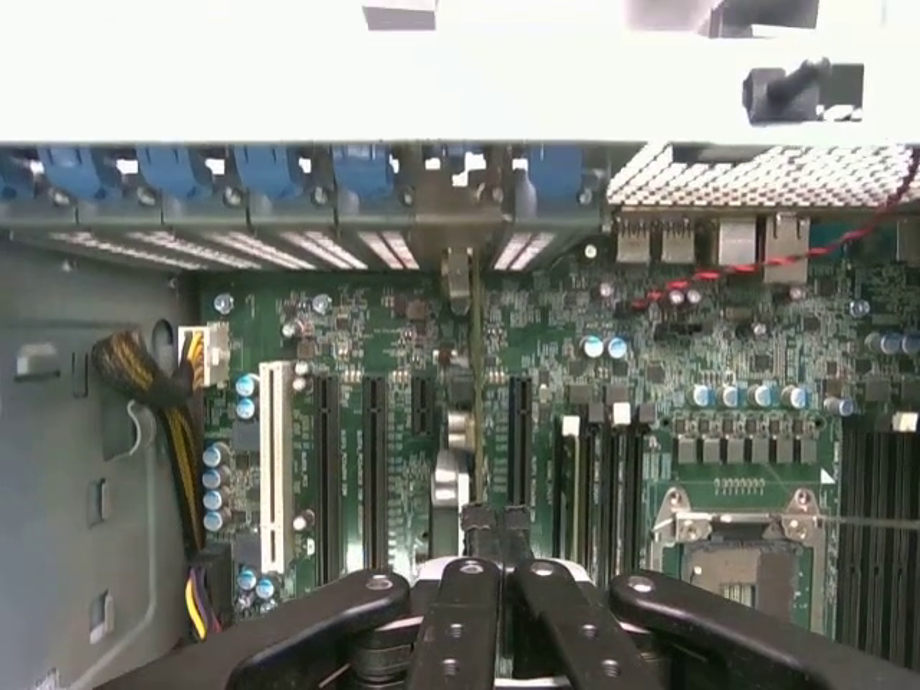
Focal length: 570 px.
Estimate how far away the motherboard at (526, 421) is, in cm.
24.5
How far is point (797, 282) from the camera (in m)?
0.211
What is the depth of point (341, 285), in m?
0.240
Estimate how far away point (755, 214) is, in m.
0.208
